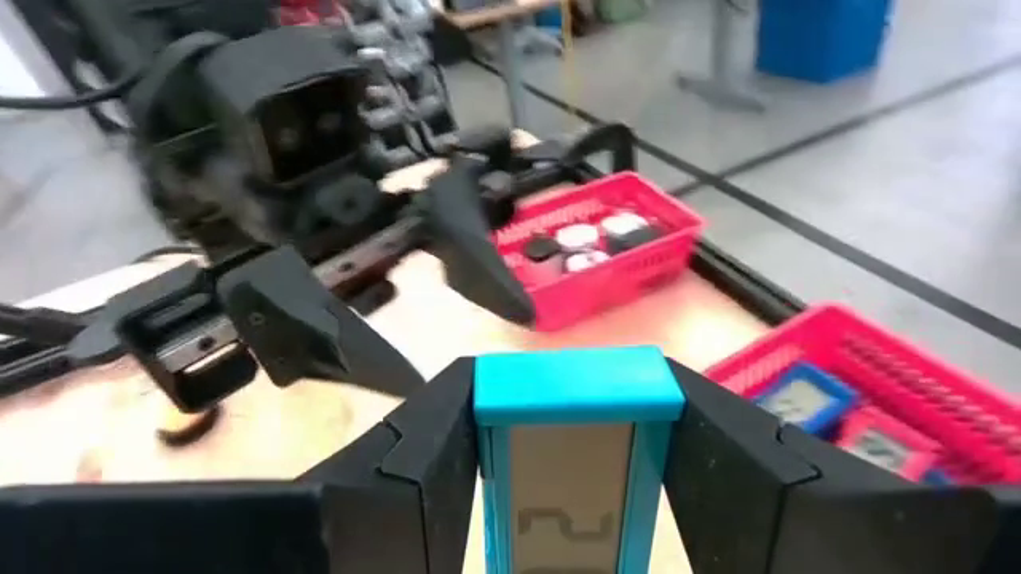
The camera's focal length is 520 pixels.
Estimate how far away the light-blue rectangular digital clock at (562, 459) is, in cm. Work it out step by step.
Actual span ~ 3.3 cm
Edge pixels: (480, 459), (664, 459)
Span in the image = 664 - 480 = 184 px
Distance = focal length * actual span / span in the image = 520 * 3.3 / 184 = 9.3 cm
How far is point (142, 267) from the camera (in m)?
0.612
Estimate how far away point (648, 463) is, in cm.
9.3
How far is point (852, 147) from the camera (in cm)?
208.9
